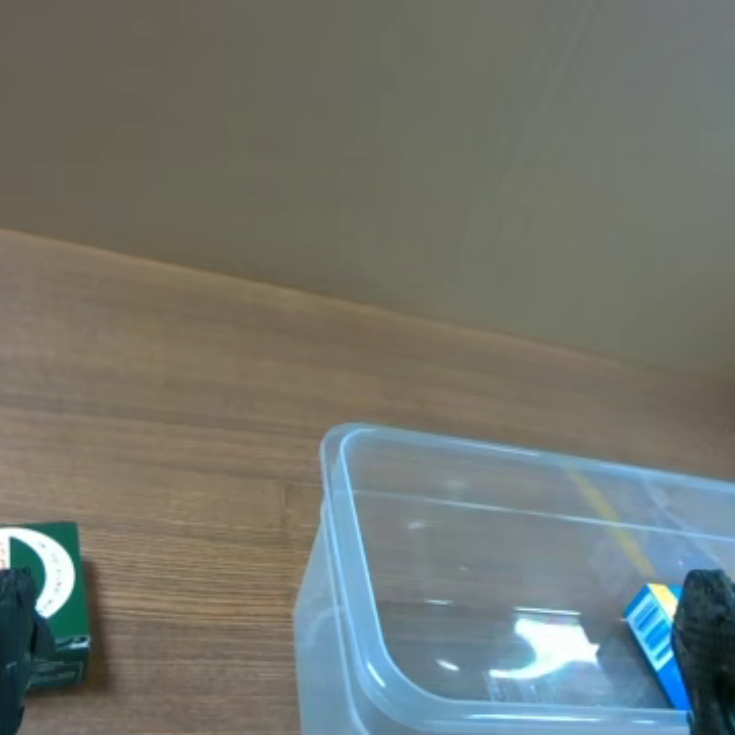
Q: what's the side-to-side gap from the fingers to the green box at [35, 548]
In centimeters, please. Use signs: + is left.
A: 13.1
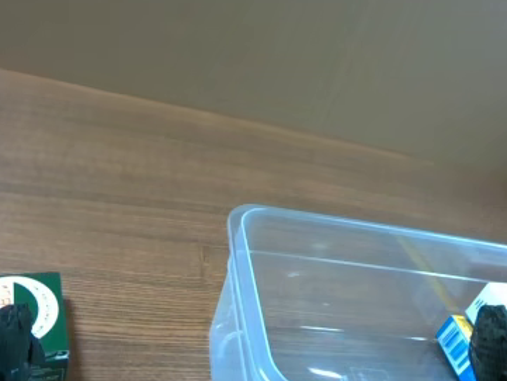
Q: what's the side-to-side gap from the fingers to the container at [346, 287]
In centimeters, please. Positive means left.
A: -6.6
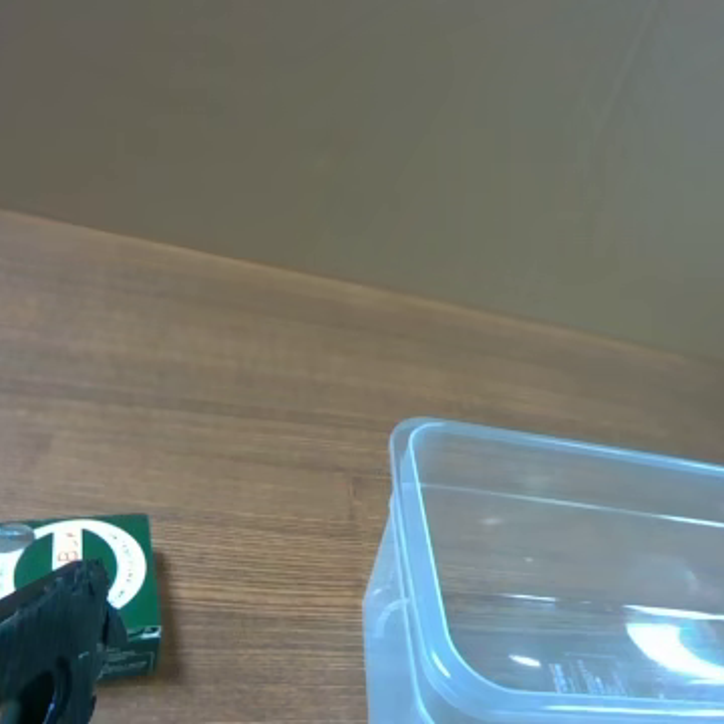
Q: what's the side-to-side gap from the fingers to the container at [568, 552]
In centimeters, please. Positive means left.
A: -7.3
